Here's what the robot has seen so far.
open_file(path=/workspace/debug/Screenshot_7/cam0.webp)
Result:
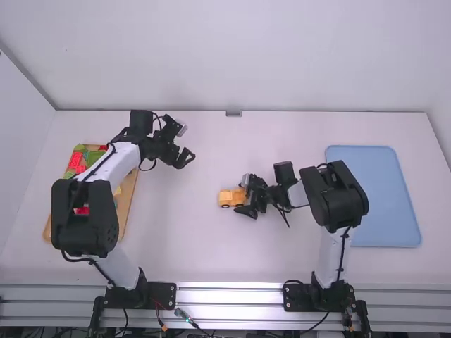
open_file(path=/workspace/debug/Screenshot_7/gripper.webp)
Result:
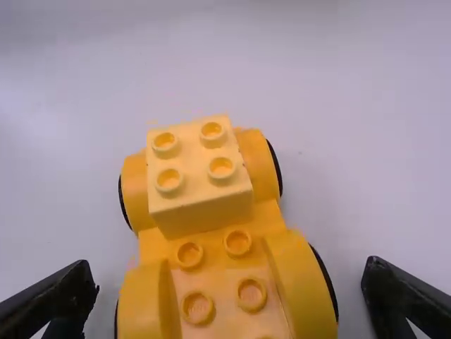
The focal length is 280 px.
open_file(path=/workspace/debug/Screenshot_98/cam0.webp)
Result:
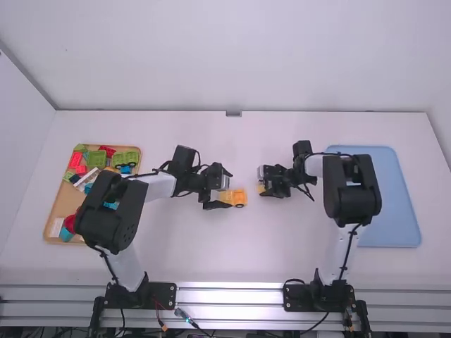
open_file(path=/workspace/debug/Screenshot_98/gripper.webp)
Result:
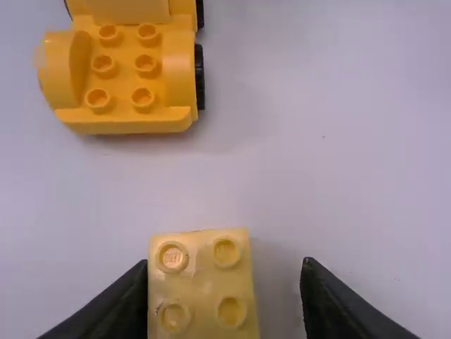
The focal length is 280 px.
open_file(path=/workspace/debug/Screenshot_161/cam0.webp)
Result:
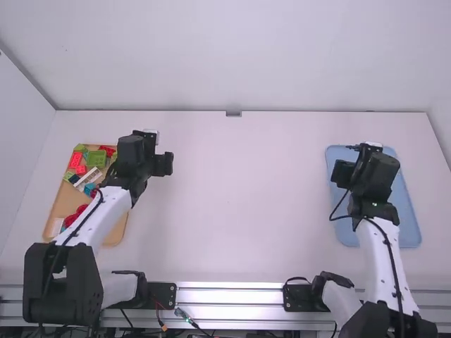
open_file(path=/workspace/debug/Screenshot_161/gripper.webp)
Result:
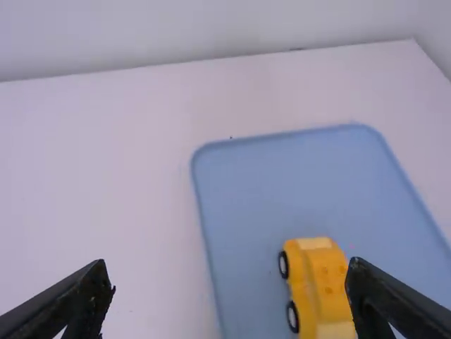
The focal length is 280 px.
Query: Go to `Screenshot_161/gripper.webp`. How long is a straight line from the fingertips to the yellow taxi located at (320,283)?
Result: 16.9cm
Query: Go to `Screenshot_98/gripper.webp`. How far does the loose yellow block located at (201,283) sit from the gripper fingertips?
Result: 1.5cm
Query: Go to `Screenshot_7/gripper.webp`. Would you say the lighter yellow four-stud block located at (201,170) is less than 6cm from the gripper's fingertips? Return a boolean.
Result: true
